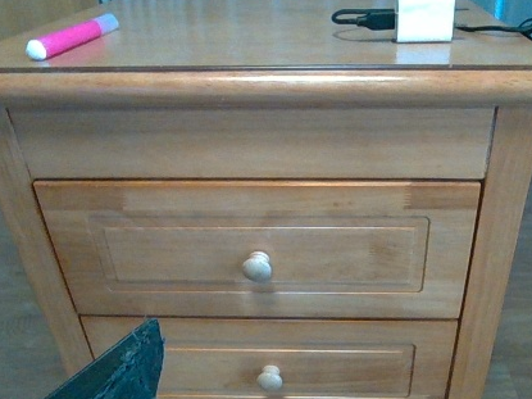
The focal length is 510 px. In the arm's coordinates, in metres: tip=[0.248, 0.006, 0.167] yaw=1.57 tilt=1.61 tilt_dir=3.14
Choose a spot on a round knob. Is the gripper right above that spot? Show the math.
Round knob: at (255, 266)
Going straight down, the gripper lands: below the picture
Offset right in the picture ≈ -0.070 m
Offset up in the picture ≈ 0.287 m
Picture right, in the arm's axes = (cos(yaw), sin(yaw)) = (cos(1.57), sin(1.57)) = (0.001, 1.000)
Picture up, in the arm's axes = (-sin(yaw), cos(yaw)) = (-1.000, 0.001)
Move = offset right · picture right + offset up · picture up = -0.070 · (0.001, 1.000) + 0.287 · (-1.000, 0.001) = (-0.287, -0.070) m
New position = tip + move = (0.248, 0.006) + (-0.287, -0.070) = (-0.039, -0.064) m
Distance to move = √((-0.287)² + (-0.070)²) = 0.295 m
Lined up (within 0.02 m)? 0.295 ≥ 0.02, so no
